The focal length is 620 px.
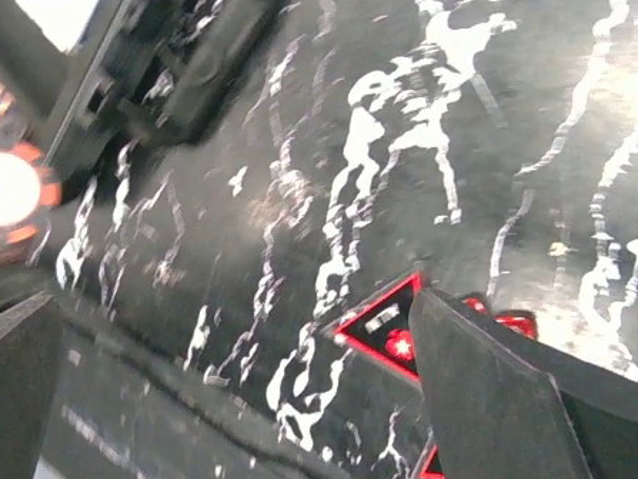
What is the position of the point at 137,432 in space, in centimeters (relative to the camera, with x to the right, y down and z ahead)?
(-13.1, 13.9, 43.6)

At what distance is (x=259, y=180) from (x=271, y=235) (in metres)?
0.034

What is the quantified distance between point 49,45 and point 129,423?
0.880 ft

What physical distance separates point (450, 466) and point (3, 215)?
0.159 meters

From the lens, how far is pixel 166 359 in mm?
419

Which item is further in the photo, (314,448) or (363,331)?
(314,448)

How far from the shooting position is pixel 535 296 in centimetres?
30.5

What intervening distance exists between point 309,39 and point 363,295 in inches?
5.78

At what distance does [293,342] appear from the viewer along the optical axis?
0.369m

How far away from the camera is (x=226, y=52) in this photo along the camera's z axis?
35.4 cm

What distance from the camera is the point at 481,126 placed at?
1.019ft

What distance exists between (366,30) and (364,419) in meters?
0.212

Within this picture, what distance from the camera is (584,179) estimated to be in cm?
29.1

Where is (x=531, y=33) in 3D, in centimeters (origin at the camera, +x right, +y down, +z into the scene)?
(9.7, -9.5, 29.7)

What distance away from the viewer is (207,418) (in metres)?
0.407

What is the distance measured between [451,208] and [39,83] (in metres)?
0.296

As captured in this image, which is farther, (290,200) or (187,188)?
(187,188)

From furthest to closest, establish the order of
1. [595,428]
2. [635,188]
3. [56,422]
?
[56,422] > [635,188] > [595,428]

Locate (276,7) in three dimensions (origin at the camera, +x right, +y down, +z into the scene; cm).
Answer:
(-2.6, -13.5, 35.6)

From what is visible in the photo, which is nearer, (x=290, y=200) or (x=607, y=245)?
(x=607, y=245)

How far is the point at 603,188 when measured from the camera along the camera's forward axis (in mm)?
288

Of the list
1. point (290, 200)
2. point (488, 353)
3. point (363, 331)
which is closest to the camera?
point (488, 353)

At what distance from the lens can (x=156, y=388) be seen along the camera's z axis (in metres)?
0.428
